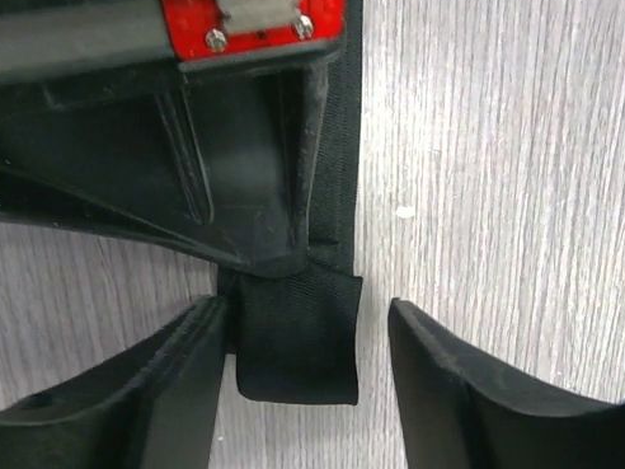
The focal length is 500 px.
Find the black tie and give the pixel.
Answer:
(291, 328)

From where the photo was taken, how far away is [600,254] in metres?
0.18

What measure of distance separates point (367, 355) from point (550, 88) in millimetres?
104

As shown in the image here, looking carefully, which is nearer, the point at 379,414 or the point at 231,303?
the point at 231,303

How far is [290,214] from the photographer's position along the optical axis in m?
0.12

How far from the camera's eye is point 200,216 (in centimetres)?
10.6

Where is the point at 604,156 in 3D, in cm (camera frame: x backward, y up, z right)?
(-16.7, 2.6, 9.8)

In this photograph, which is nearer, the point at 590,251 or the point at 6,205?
the point at 6,205

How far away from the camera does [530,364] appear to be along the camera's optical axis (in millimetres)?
182

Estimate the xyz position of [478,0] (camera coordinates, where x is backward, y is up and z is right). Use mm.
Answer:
(-146, 68, 48)

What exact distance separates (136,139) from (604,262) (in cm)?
16.4

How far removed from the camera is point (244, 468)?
0.554 ft

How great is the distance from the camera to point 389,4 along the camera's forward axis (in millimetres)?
142

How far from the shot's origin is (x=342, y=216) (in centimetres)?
15.0

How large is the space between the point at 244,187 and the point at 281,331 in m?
0.06

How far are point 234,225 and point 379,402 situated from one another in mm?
95

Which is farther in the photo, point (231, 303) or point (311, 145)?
point (231, 303)

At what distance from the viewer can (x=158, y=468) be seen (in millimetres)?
85
